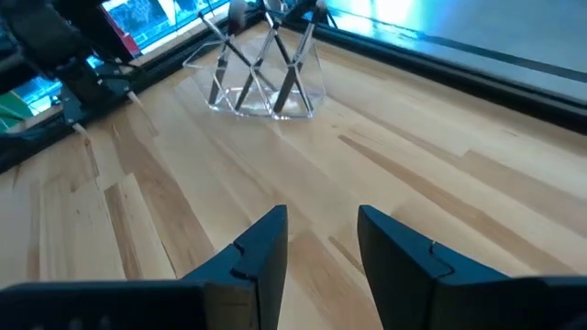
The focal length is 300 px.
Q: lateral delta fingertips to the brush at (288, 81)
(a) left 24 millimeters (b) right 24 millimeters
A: (a) left 24 millimeters
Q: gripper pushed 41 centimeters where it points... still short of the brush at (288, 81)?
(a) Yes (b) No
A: (b) No
